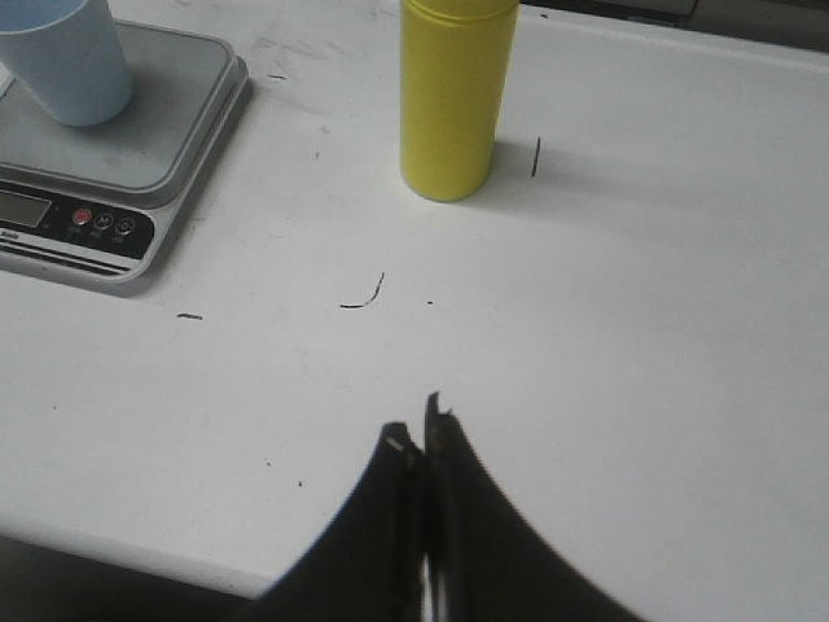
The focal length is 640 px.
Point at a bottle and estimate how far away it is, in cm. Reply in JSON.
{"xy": [456, 42], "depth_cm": 33.0}
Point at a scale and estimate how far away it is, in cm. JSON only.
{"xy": [93, 197], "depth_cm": 42.0}
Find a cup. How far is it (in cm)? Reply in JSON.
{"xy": [61, 51], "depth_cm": 36.3}
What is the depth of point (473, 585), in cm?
6.6
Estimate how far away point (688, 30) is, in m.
0.54
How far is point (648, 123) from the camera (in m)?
0.48
